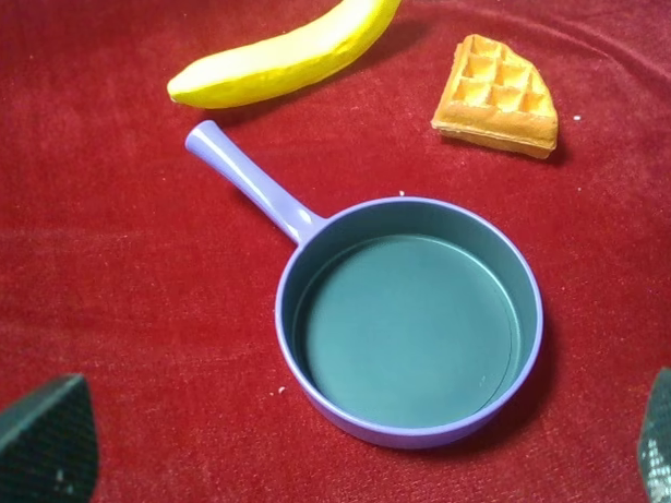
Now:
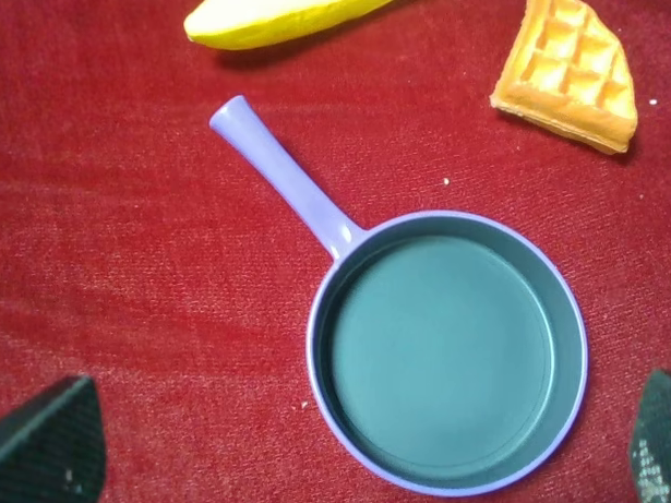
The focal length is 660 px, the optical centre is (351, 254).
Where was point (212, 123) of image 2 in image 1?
[187, 144]
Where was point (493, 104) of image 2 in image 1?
[434, 126]
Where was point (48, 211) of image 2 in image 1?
[48, 248]
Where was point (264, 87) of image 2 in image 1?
[239, 139]
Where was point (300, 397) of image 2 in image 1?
[277, 384]
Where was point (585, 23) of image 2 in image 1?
[502, 55]
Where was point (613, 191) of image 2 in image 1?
[553, 187]
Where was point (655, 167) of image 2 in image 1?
[588, 166]
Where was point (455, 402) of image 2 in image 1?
[428, 373]
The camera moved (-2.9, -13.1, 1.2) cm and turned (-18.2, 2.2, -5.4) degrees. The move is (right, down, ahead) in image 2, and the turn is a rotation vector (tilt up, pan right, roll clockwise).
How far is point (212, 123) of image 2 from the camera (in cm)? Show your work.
Same point in image 1: (187, 144)
Lens distortion: small
Corrected for the turn = (187, 144) rotated by (18.2, -2.2, 5.4) degrees = (162, -114)
Disparity in y = -114 − 123 = -237 px
Pixels from centre = -114 − 254 = -368 px
Depth = (focal length × move down − pixels from centre × move ahead) / disparity = (660 × (-13.1) − (-368) × 1.2) / (-237) = (-8646 − (-441.6)) / (-237) = -8204.4 / (-237) = 34.6 cm
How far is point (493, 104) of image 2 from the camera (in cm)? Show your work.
Same point in image 1: (434, 126)
Lens distortion: small
Corrected for the turn = (434, 126) rotated by (18.2, -2.2, 5.4) degrees = (440, -104)
Disparity in y = -104 − 104 = -208 px
Pixels from centre = -104 − 254 = -358 px
Depth = (focal length × move down − pixels from centre × move ahead) / disparity = (660 × (-13.1) − (-358) × 1.2) / (-208) = (-8646 − (-429.6)) / (-208) = -8216.4 / (-208) = 39.5 cm
